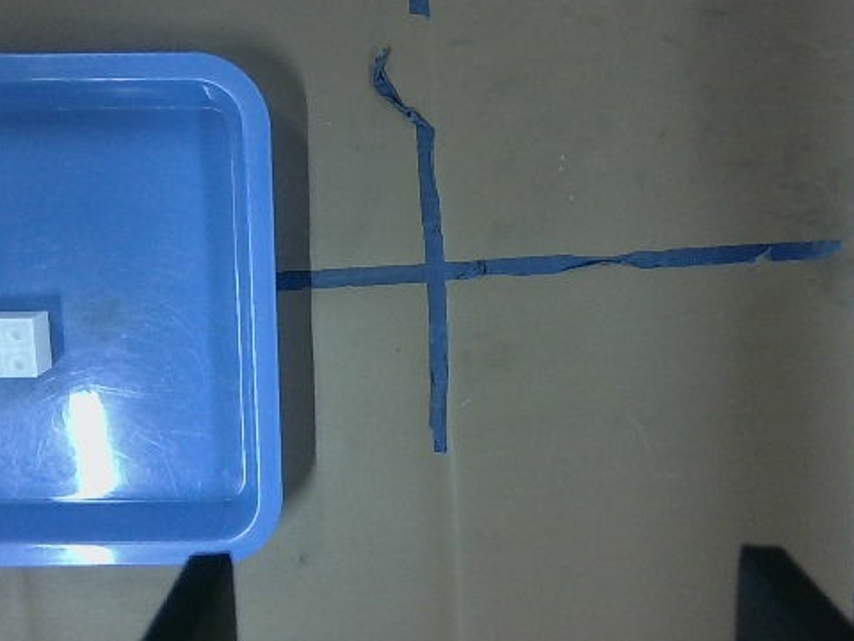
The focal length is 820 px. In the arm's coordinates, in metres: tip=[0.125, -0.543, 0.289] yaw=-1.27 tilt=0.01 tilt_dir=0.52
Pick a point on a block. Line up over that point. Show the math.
Block: at (11, 339)
Where the gripper would land: (445, 330)
Error right in the picture ≈ -0.226 m
Error up in the picture ≈ 0.002 m
Picture right, in the arm's axes = (cos(yaw), sin(yaw)) = (cos(-1.27), sin(-1.27)) = (0.296, -0.955)
Picture up, in the arm's axes = (-sin(yaw), cos(yaw)) = (0.955, 0.296)
Move = error right × picture right + error up × picture up = -0.226 × (0.296, -0.955) + 0.002 × (0.955, 0.296) = (-0.065, 0.216) m
Goal = tip + move = (0.125, -0.543) + (-0.065, 0.216) = (0.060, -0.327) m
Distance to move = √((-0.065)² + 0.216²) = 0.226 m
Lined up to begin with (within 0.02 m)? 0.226 ≥ 0.02, so no
